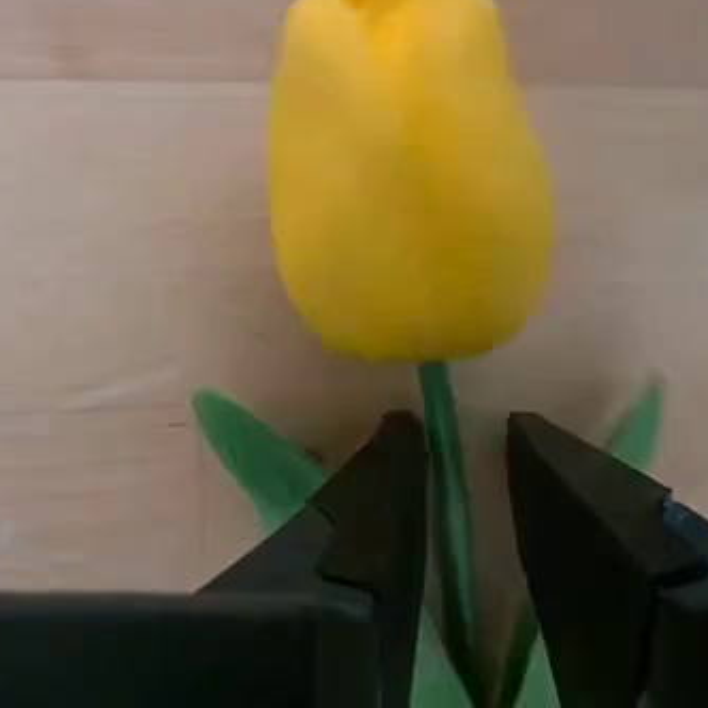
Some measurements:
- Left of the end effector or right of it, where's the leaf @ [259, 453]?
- I'd say left.
